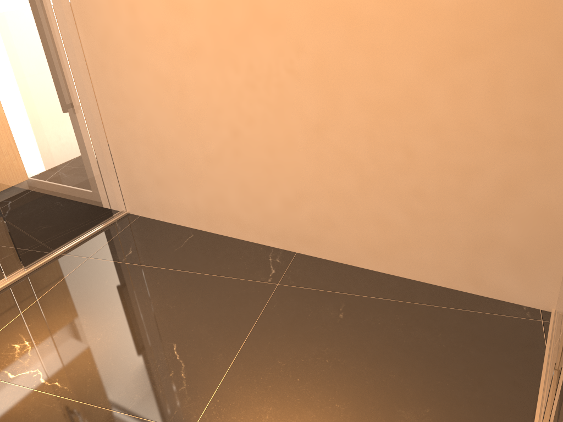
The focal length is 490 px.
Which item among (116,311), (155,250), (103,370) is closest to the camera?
(103,370)

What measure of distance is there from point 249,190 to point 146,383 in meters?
1.28

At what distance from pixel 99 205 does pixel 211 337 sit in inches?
63.0

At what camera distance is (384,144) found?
241 centimetres

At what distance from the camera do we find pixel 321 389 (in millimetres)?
2063

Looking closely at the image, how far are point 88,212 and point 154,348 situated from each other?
1.44 m

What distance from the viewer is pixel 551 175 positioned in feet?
6.80

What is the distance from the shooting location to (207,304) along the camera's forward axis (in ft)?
8.71

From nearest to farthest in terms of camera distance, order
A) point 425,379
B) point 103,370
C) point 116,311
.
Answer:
point 425,379
point 103,370
point 116,311

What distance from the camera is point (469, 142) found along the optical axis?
219 centimetres

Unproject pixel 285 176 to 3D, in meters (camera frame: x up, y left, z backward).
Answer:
(0.20, -0.02, -2.81)

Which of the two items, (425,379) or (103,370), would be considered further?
(103,370)

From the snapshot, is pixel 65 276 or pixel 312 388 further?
pixel 65 276

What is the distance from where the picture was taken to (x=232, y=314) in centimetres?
256

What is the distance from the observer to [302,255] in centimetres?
299

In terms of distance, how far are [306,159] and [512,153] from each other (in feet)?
3.39

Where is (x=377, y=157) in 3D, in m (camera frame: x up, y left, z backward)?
(0.27, -0.48, -2.46)

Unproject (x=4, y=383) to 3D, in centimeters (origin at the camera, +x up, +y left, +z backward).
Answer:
(-80, 129, -227)

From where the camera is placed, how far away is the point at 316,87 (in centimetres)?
245

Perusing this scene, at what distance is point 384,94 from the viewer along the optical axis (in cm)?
229

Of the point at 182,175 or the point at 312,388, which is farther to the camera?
the point at 182,175

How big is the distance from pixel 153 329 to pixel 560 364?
1830 millimetres

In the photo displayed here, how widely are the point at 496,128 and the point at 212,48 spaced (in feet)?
4.99
